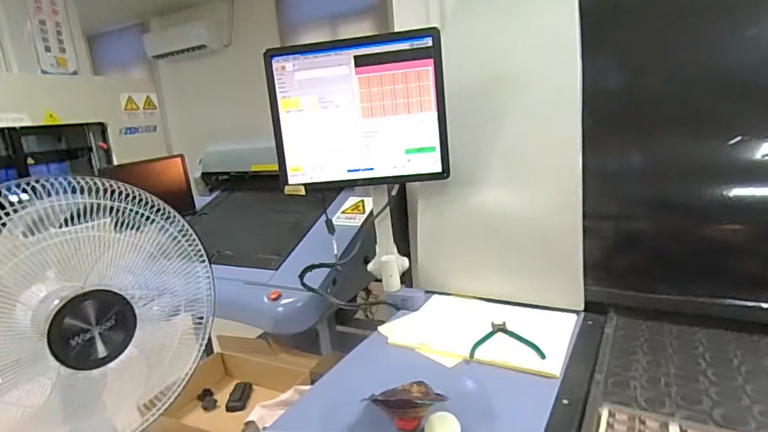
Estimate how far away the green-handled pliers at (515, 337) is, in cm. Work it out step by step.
Edge pixels: (468, 354), (545, 354)
True size across the view ≈ 14.3 cm
Apparent size = 545 - 468 = 77 px
Focal length ≈ 450 px
Depth = focal length * true size / apparent size = 450 * 14.3 / 77 = 83.6 cm
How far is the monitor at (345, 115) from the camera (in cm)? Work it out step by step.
Edge pixels: (269, 106), (445, 106)
True size across the view ≈ 37.0 cm
Apparent size = 445 - 269 = 176 px
Depth = focal length * true size / apparent size = 450 * 37.0 / 176 = 94.6 cm
